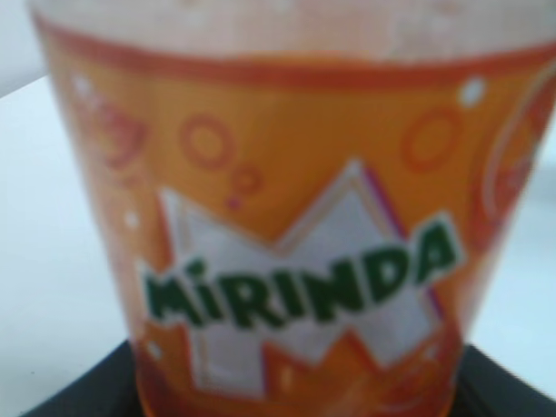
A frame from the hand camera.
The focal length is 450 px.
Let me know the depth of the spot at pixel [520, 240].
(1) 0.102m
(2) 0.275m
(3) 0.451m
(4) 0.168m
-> (2) 0.275m
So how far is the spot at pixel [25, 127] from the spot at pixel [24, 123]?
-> 0.008m
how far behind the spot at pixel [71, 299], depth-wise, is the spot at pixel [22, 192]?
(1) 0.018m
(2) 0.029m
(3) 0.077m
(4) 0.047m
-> (3) 0.077m
